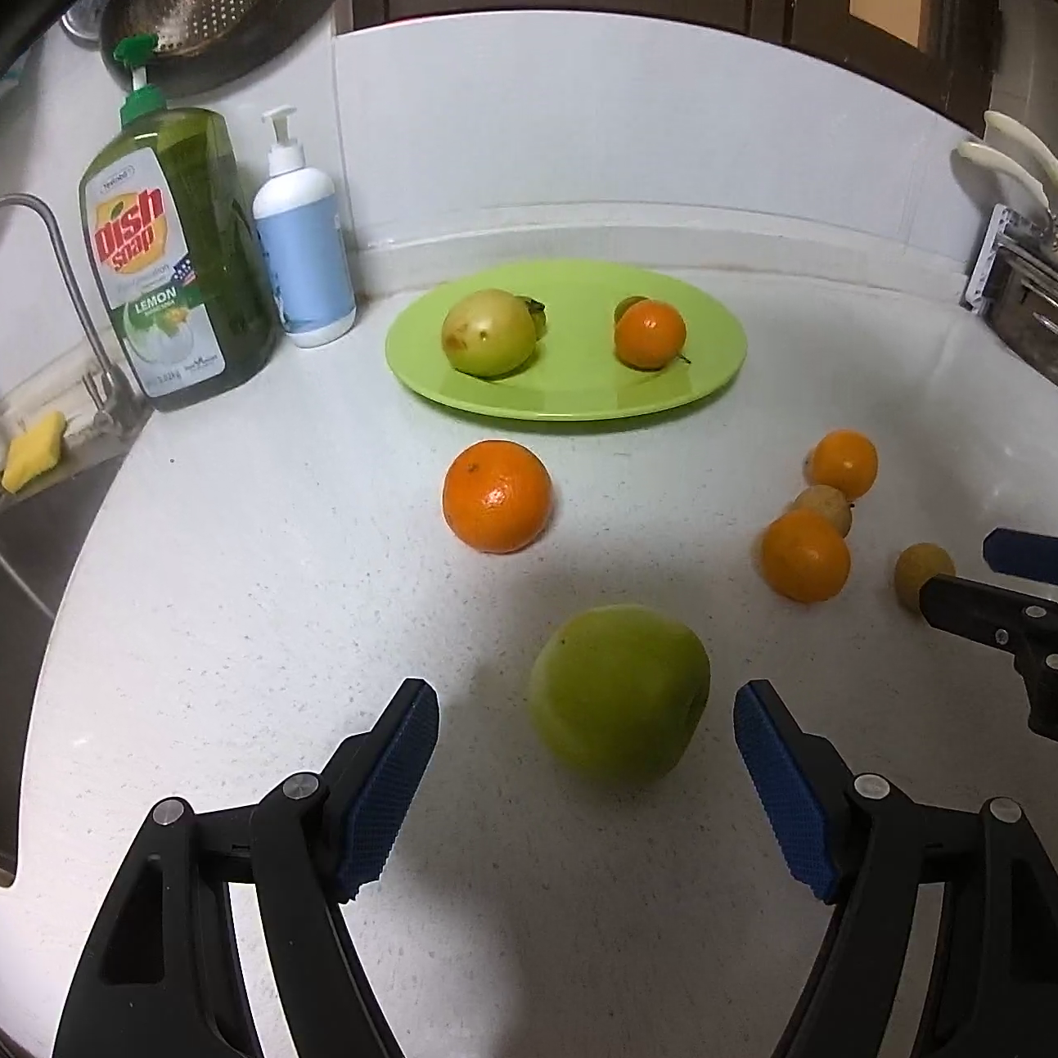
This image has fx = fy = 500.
**Question:** If you cropped inward from the right edge of this photo, which would be cut off first, the yellow-green fruit at (921, 563) or the green apple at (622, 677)?
[A] the yellow-green fruit
[B] the green apple
**Answer:** [A]

**Question:** Does reaching the green apple with the camera take a longer move than reaching the yellow-green fruit at (921, 563)?
[A] no
[B] yes
**Answer:** [A]

**Question:** The gripper is over the green apple and must go to the yellow-green fruit at (921, 563). Which way across the image should it move, left or right?
[A] right
[B] left
**Answer:** [A]

**Question:** Pulled directly away from the camera, would the green apple lead the way ahead of the yellow-green fruit at (921, 563)?
[A] no
[B] yes
**Answer:** [A]

